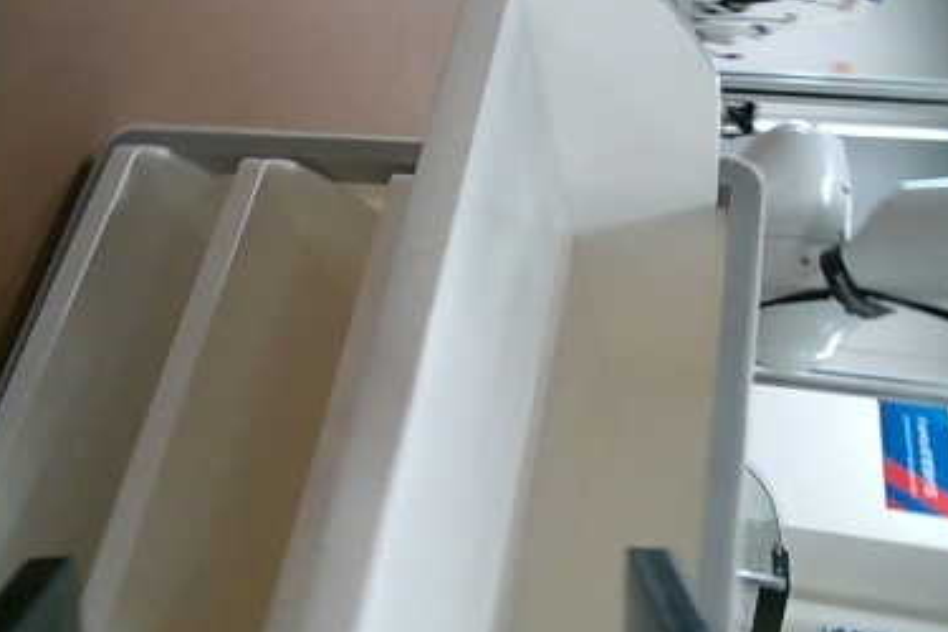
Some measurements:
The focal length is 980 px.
Q: Can the camera see the open white plastic drawer right now?
A: yes
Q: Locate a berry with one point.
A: can't see any berry
